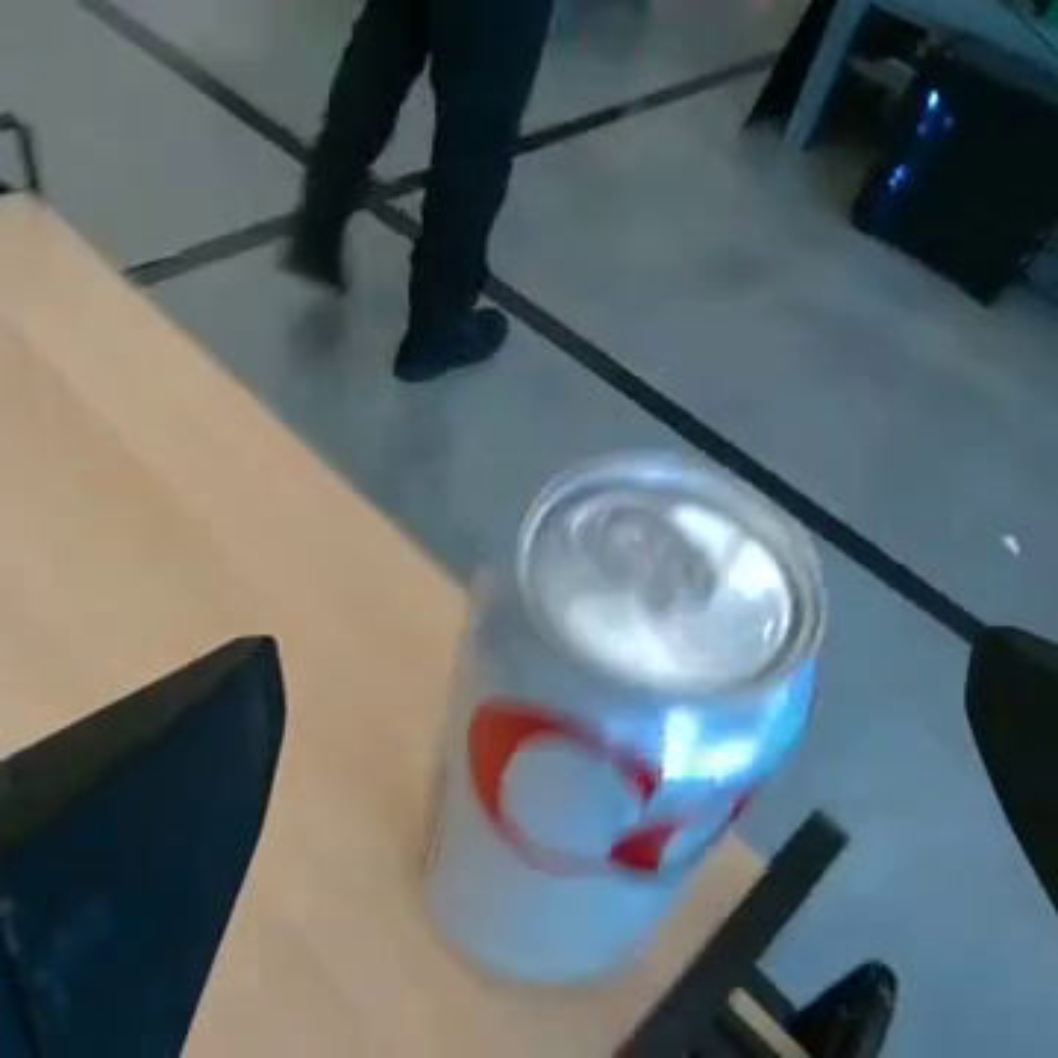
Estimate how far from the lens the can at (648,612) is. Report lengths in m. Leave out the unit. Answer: 0.160
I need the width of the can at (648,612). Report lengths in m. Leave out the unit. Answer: 0.057
